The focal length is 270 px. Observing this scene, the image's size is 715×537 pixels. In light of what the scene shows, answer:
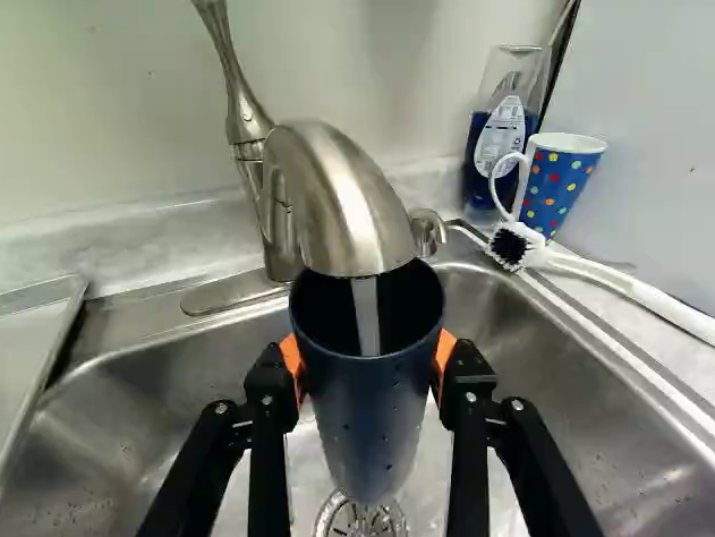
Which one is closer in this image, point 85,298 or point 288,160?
point 288,160

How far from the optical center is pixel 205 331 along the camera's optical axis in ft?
1.029

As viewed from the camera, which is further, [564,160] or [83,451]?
[564,160]

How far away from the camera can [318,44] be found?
1.083 ft

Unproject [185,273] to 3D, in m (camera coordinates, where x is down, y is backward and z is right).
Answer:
(0.008, -0.389, -0.240)

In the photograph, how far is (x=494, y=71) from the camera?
37.5 centimetres

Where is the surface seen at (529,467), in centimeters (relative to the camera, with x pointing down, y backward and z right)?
(7.3, -9.3, 6.3)

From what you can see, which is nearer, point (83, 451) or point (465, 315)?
point (83, 451)

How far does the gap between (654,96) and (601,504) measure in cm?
45.7

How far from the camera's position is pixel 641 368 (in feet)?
0.814

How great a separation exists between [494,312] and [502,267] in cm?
6.4

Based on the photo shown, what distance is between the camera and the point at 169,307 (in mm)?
339

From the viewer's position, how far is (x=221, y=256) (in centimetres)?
40.3

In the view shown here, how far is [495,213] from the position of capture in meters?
0.451

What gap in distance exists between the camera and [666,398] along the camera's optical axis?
0.225 m

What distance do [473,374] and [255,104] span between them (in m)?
0.277

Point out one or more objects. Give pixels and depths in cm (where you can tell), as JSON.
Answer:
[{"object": "cup", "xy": [373, 424]}, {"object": "faucet spout", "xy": [338, 207], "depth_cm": 11.4}, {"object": "drain", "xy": [359, 521]}, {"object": "faucet lever", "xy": [245, 101], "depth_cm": 24.9}, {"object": "blue soap bottle", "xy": [501, 141], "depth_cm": 39.2}, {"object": "polka-dot mug", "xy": [556, 185], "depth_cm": 34.5}]

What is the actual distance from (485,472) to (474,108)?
461 millimetres
